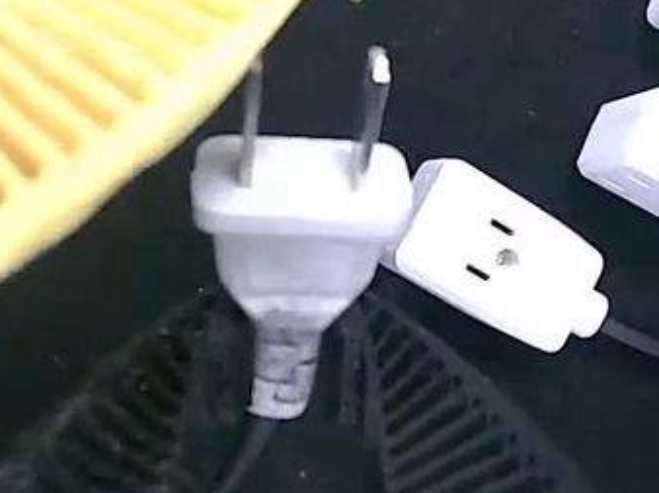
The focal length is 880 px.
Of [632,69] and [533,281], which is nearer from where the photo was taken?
[533,281]

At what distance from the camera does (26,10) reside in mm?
66

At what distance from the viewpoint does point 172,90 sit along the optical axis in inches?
2.71

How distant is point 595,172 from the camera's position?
219mm

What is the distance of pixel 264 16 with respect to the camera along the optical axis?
76 mm

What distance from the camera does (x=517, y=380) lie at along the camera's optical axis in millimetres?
230

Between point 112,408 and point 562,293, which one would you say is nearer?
point 112,408

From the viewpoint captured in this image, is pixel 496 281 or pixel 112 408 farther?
pixel 496 281

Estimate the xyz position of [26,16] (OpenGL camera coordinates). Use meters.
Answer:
(-0.023, 0.017, -0.066)

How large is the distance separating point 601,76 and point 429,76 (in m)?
0.05

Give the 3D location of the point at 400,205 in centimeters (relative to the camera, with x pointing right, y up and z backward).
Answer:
(0.8, 0.5, -10.4)

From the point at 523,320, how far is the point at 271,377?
104 mm

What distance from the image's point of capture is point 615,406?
234mm

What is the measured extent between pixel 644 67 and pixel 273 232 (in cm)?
15.7

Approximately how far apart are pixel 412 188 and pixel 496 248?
25 mm

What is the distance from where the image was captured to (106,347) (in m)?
0.21

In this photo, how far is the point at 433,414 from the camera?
0.09 meters

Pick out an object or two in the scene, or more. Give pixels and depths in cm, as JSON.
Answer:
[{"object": "white two-prong plug", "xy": [297, 219], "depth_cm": 10.5}, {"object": "white rectangular outlet socket", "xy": [498, 252], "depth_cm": 20.7}]
